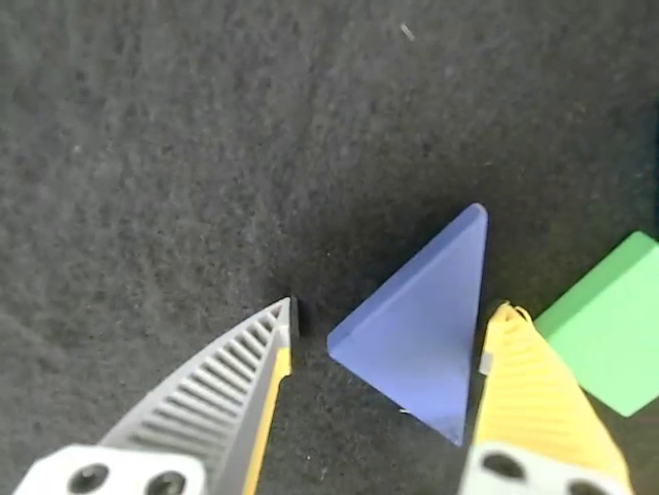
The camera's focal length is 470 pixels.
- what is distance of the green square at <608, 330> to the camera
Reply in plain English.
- In this image, the depth of the green square at <608, 330> is roughly 10.0 centimetres.
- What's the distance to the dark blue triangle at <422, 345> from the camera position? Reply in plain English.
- The dark blue triangle at <422, 345> lies at roughly 10.7 centimetres from the camera.
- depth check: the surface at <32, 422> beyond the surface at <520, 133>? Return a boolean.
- true
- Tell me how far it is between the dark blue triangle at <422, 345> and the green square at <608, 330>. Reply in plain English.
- Going straight from the dark blue triangle at <422, 345> to the green square at <608, 330> covers 3.9 centimetres.
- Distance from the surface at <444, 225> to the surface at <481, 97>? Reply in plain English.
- Going straight from the surface at <481, 97> to the surface at <444, 225> covers 2.7 centimetres.
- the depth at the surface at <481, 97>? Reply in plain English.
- The z-distance from the camera to the surface at <481, 97> is 8.8 centimetres.
